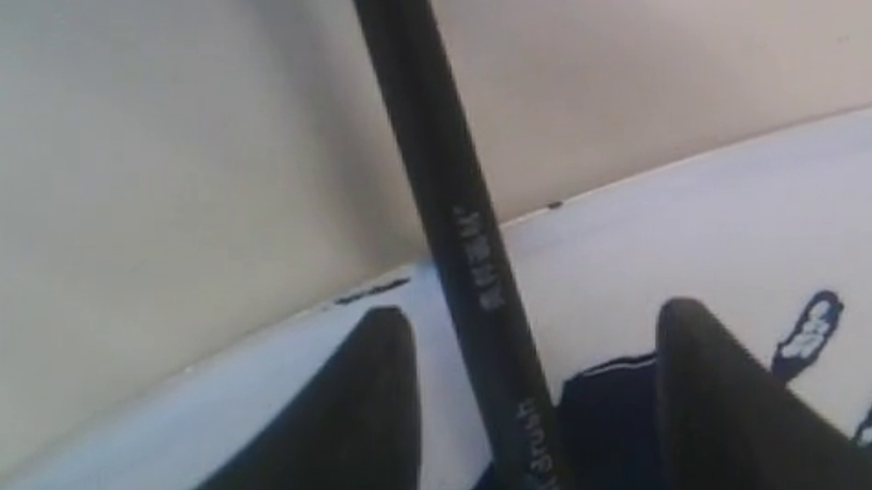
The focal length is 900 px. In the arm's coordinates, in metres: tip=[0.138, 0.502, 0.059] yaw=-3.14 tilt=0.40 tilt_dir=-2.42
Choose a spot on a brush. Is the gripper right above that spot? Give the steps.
Brush: pixel (412, 81)
Where the gripper would land: (492, 345)
Gap right in the image ≈ -0.013 m
Gap up in the image ≈ 0.039 m
Image right, in the arm's axes = (cos(yaw), sin(yaw)) = (cos(-3.14), sin(-3.14)) = (-1.000, -0.002)
Image up, in the arm's axes = (-sin(yaw), cos(yaw)) = (0.002, -1.000)
Move = gap right × image right + gap up × image up = -0.013 × (-1.000, -0.002) + 0.039 × (0.002, -1.000) = (0.013, -0.039) m
Target = tip + move = (0.138, 0.502) + (0.013, -0.039) = (0.151, 0.463) m
Distance to move = √(0.013² + (-0.039)²) = 0.041 m
Lined up (within 0.02 m)? 0.041 ≥ 0.02, so no
